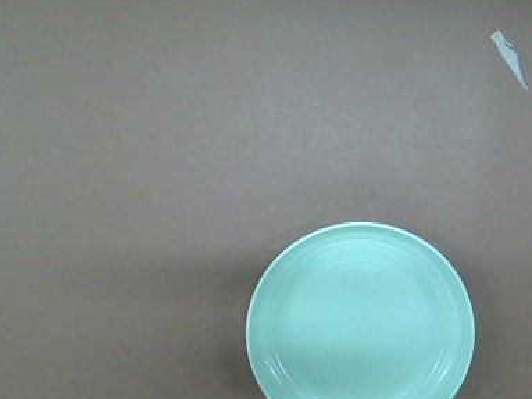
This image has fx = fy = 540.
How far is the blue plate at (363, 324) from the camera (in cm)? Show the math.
Physical span ≈ 19.7 cm
Opposite edges: (246, 332), (474, 332)
Span in the image = 474 - 246 = 228 px
Distance = focal length · physical span / span in the image = 540 · 19.7 / 228 = 46.7 cm
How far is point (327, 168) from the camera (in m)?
0.47
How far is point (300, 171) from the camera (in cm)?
46.7
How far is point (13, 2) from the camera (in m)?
0.45
